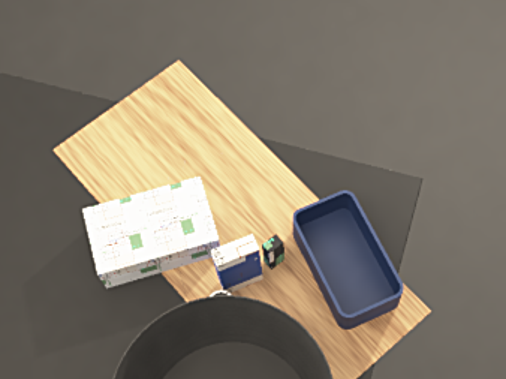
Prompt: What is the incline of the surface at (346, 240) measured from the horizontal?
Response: about 0 degrees

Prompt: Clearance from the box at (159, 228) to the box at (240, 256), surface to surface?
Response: about 3 cm

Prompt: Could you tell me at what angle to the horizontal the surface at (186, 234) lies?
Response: about 0 degrees

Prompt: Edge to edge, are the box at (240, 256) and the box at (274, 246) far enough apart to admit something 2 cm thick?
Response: no

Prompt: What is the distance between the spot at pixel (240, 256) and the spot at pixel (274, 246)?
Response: about 7 cm

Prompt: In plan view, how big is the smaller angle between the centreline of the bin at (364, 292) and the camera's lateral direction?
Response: about 66 degrees

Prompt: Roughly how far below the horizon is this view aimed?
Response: about 63 degrees

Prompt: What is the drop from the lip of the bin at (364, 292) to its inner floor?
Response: about 5 cm

